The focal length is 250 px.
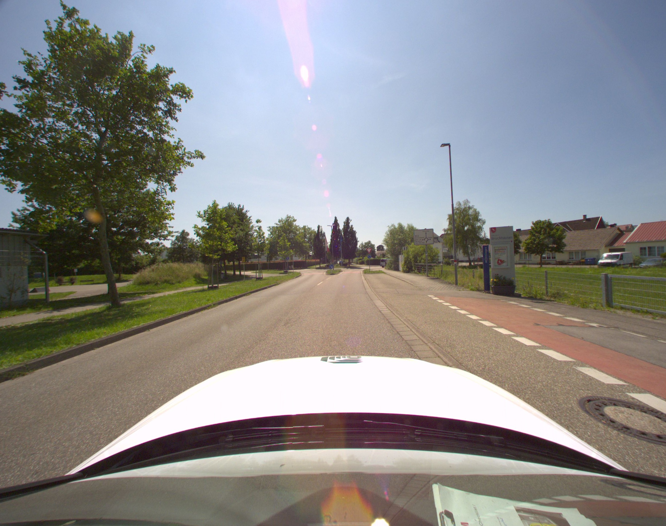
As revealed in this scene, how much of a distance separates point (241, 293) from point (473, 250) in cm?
5107

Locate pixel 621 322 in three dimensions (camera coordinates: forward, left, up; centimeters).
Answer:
(626, -714, -153)

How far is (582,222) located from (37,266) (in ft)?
325

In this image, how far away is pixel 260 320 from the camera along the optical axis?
22.2 ft

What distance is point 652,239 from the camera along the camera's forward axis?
1515 inches

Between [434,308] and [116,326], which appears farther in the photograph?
[434,308]

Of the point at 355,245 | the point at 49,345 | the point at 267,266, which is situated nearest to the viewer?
the point at 49,345

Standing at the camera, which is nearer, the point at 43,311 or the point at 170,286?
the point at 43,311

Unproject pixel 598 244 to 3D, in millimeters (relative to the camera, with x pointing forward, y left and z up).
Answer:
(44766, -46807, 3022)

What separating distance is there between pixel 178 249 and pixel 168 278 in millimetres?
31800

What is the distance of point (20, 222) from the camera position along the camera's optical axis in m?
17.7

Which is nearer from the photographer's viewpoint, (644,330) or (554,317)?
(644,330)

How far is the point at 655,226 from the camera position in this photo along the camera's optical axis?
40463 millimetres

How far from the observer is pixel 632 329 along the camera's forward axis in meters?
5.62

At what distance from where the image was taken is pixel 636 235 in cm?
4119

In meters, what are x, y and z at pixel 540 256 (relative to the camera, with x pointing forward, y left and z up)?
(53.07, -43.28, 1.12)

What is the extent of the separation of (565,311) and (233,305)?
11626mm

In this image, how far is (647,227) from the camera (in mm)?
41389

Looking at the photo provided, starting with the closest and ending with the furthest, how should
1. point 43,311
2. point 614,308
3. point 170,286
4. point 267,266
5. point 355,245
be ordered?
1. point 614,308
2. point 43,311
3. point 170,286
4. point 355,245
5. point 267,266

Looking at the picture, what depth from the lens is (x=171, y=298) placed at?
1415 centimetres

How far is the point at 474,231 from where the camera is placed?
5286 cm

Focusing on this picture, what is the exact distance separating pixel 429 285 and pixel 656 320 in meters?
8.55

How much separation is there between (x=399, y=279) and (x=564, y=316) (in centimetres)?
1264
